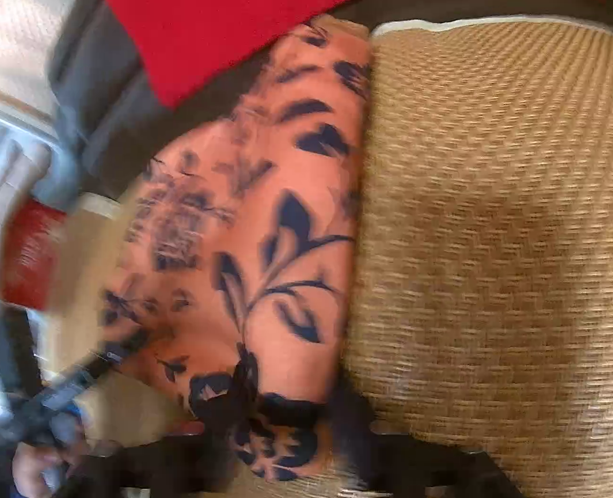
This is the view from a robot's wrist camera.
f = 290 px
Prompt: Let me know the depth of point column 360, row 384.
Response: 11cm.

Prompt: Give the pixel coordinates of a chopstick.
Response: Chopstick not visible.

